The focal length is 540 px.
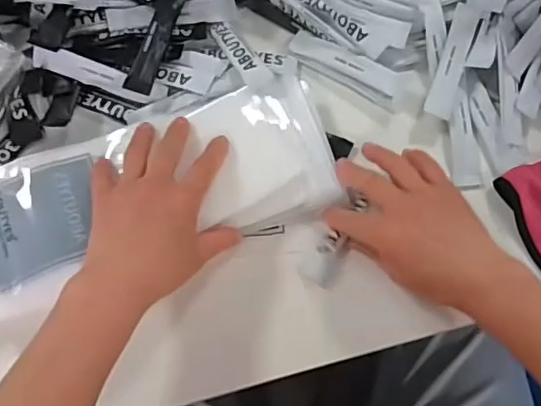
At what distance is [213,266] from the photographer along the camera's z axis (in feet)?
1.516

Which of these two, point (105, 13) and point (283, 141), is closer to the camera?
point (283, 141)

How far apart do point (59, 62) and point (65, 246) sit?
0.173 meters

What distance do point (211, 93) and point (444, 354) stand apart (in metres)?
0.357

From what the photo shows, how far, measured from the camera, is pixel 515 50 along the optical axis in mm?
477

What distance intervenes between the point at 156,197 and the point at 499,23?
13.52 inches

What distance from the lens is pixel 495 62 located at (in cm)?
47.9

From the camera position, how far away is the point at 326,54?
50.4 cm

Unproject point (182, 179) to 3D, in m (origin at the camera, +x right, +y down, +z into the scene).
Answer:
(-0.066, -0.018, 0.419)

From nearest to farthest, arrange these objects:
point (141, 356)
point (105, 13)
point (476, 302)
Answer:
point (476, 302) < point (141, 356) < point (105, 13)

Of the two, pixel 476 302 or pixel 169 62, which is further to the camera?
pixel 169 62

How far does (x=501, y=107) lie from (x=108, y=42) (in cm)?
36.2

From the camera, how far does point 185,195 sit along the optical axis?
410mm

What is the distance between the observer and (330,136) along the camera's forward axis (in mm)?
476

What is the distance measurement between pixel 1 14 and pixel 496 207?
52.0cm

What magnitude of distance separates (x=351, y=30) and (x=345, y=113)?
7.8 cm

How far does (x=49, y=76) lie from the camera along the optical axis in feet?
1.665

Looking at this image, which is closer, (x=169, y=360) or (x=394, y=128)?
(x=169, y=360)

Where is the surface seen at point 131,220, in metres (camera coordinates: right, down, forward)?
(-0.096, 0.013, 0.387)

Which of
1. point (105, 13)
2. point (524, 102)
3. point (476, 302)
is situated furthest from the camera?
point (105, 13)

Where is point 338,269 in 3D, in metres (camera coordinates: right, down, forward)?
(0.057, 0.056, 0.448)

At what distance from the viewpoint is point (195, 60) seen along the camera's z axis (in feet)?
1.661

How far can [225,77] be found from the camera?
1.641 feet
